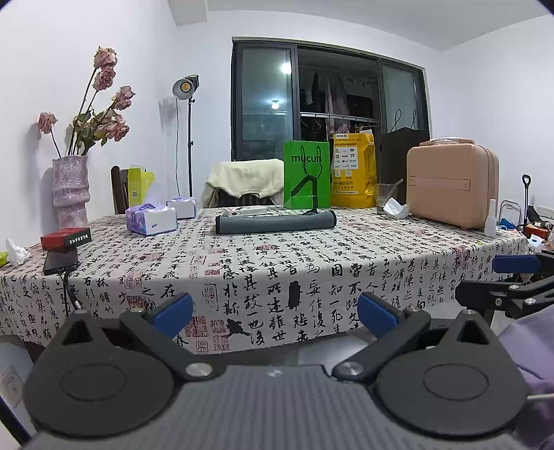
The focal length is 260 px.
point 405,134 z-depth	0.819 m
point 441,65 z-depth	2.417 m
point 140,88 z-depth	1.336 m
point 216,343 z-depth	0.360 m
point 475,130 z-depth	2.401 m
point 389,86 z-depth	2.539 m
